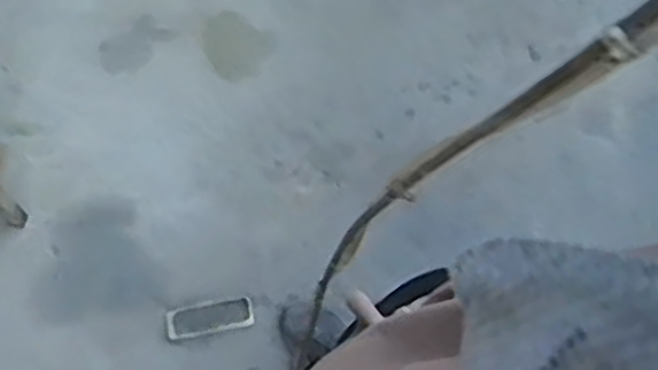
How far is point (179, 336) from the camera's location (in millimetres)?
1577

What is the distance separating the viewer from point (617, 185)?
5.897ft

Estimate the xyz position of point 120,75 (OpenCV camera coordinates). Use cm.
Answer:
(-46.8, -24.6, 177.7)

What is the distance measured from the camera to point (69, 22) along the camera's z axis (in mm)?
1784

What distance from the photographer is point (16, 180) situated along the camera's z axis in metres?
1.627

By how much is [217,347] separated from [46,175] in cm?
50.6

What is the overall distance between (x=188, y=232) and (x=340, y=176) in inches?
13.67

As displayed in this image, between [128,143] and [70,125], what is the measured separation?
127mm

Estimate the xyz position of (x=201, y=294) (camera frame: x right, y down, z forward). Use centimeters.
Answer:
(-25.6, 22.0, 161.2)

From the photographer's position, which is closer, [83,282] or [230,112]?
[83,282]

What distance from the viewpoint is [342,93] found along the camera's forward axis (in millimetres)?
1836

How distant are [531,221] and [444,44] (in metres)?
0.452

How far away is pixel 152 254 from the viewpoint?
5.371 ft

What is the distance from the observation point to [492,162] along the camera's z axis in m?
1.804

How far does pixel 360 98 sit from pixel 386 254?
0.360 metres

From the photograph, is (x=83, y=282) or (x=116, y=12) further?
(x=116, y=12)

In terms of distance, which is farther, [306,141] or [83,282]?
[306,141]

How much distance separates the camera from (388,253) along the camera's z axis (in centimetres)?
173.5

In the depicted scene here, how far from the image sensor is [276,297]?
5.331 feet

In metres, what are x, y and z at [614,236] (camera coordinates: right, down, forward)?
(0.611, 0.109, 1.779)

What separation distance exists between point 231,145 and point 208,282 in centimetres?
31.6
